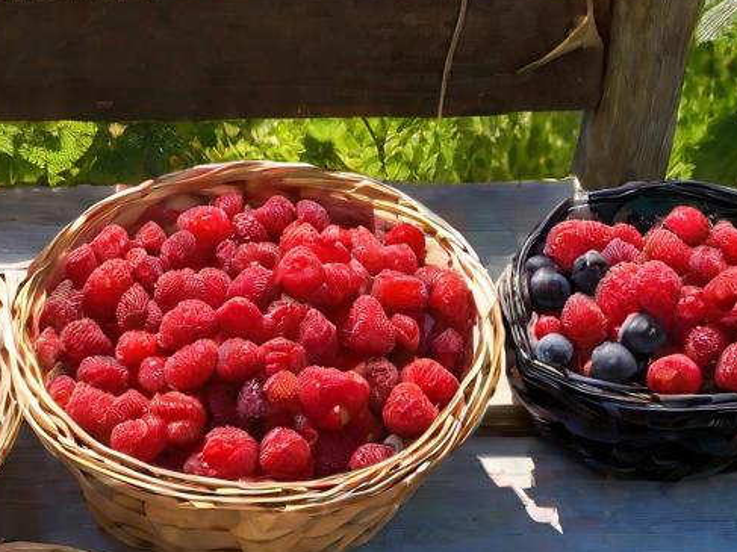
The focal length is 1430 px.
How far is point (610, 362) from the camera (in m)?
0.577
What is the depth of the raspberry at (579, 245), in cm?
62.2
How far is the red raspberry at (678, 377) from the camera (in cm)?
57.0
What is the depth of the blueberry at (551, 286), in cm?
60.4
